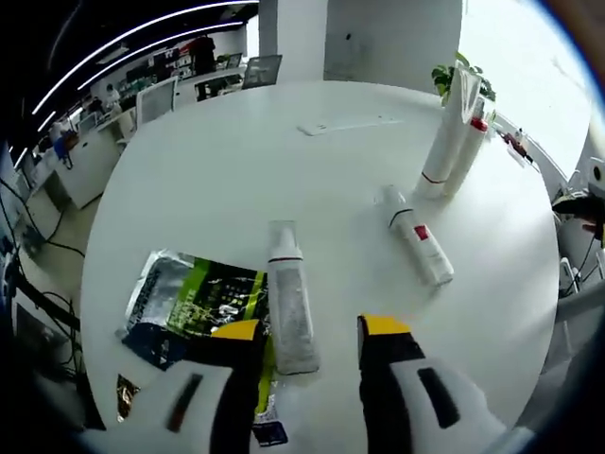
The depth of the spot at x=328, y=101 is 51.8 centimetres.
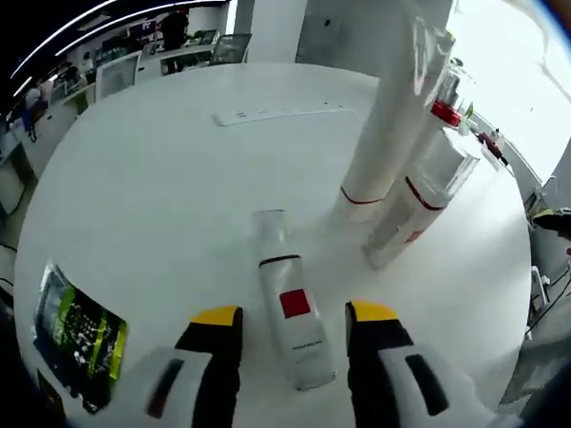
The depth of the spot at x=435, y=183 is 8.7 centimetres.
